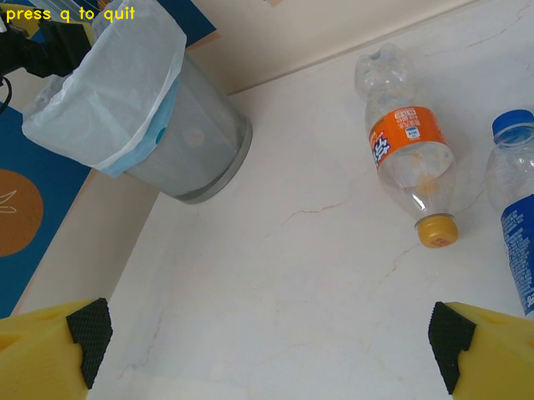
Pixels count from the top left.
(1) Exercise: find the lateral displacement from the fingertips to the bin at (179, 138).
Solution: left: 13.4 centimetres
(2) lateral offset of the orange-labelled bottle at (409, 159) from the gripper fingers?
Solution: right: 12.8 centimetres
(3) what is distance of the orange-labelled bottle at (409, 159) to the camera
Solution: approximately 29.8 centimetres
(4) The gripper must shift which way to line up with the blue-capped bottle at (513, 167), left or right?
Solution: right
